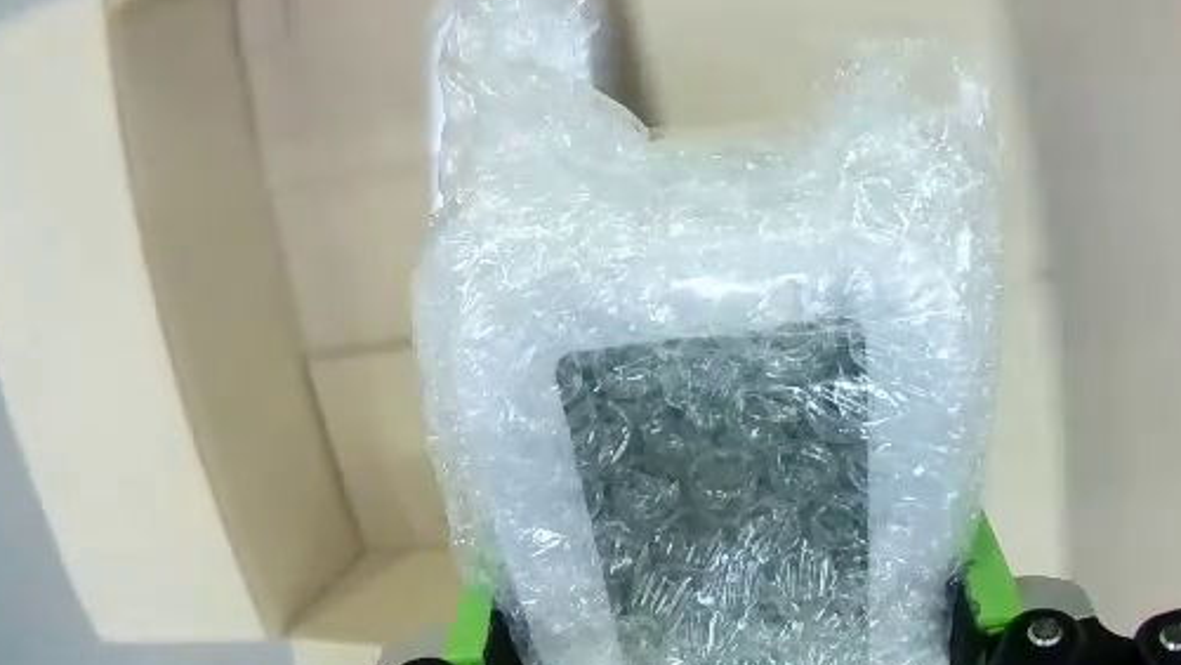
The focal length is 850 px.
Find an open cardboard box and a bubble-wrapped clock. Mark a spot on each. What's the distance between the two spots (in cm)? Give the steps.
Open cardboard box: at (192, 357), depth ≈ 36.6 cm
Bubble-wrapped clock: at (720, 496), depth ≈ 11.5 cm
Offset in the image plane ≈ 25.0 cm
Depth offset = 36.6 - 11.5 = 25.1 cm
Total distance = √(offset in the image plane² + depth offset²) = √(25.0² + 25.1²) = 35.4 cm
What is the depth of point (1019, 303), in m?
0.279
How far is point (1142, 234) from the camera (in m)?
0.373
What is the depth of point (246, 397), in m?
0.400
